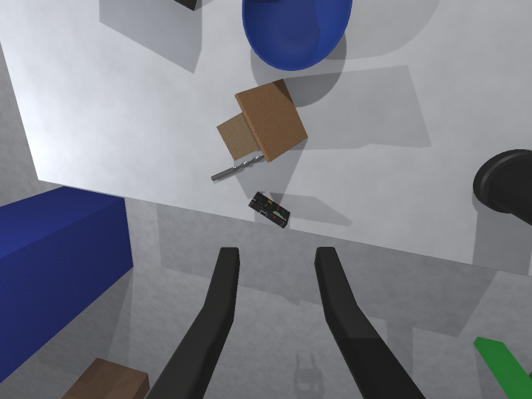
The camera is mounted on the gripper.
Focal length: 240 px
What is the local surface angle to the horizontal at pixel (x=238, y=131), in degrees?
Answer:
0°
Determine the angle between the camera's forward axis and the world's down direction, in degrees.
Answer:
25°
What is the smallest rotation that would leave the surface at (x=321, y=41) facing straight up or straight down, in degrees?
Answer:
41°
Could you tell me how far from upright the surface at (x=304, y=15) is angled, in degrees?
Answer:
90°
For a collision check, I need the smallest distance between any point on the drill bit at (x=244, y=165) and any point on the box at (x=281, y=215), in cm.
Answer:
5cm
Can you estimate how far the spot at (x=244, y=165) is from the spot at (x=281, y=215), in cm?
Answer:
11cm
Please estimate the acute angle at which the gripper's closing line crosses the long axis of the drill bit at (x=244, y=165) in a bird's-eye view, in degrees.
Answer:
25°
